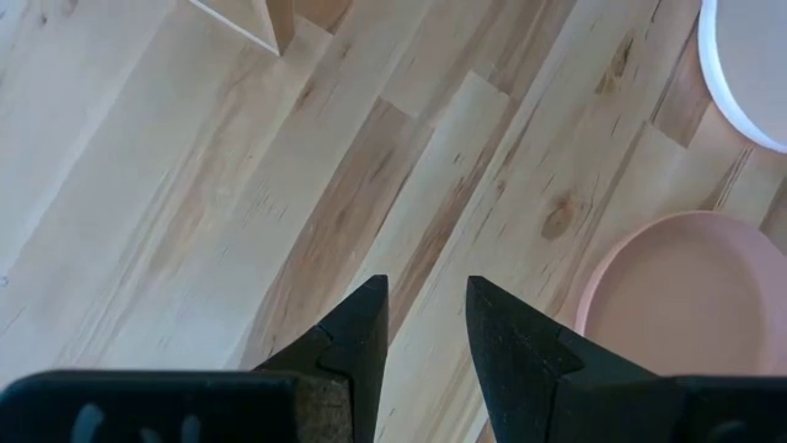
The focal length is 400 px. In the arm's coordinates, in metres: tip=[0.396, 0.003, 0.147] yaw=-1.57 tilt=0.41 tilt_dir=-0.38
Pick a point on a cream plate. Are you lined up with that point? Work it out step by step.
Cream plate: at (738, 74)
Spot straight below the gripper: (374, 261)
Offset right in the image ≈ 0.286 m
Offset up in the image ≈ 0.142 m
Image right, in the arm's axes = (cos(yaw), sin(yaw)) = (cos(-1.57), sin(-1.57)) = (0.001, -1.000)
Image up, in the arm's axes = (-sin(yaw), cos(yaw)) = (1.000, 0.001)
Move = offset right * image right + offset up * image up = 0.286 * (0.001, -1.000) + 0.142 * (1.000, 0.001) = (0.142, -0.286) m
New position = tip + move = (0.396, 0.003) + (0.142, -0.286) = (0.538, -0.283) m
Distance to move = sqrt(0.142^2 + (-0.286)^2) = 0.319 m
Lined up (within 0.02 m)? 0.319 >= 0.02, so no
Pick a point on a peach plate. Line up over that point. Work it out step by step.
Peach plate: at (695, 295)
Spot straight below the gripper: (374, 261)
Offset right in the image ≈ 0.248 m
Offset up in the image ≈ -0.031 m
Image right, in the arm's axes = (cos(yaw), sin(yaw)) = (cos(-1.57), sin(-1.57)) = (0.001, -1.000)
Image up, in the arm's axes = (-sin(yaw), cos(yaw)) = (1.000, 0.001)
Move = offset right * image right + offset up * image up = 0.248 * (0.001, -1.000) + (-0.031) * (1.000, 0.001) = (-0.031, -0.248) m
New position = tip + move = (0.396, 0.003) + (-0.031, -0.248) = (0.365, -0.245) m
Distance to move = sqrt((-0.031)^2 + (-0.248)^2) = 0.250 m
Lined up to begin with (within 0.02 m)? 0.250 >= 0.02, so no
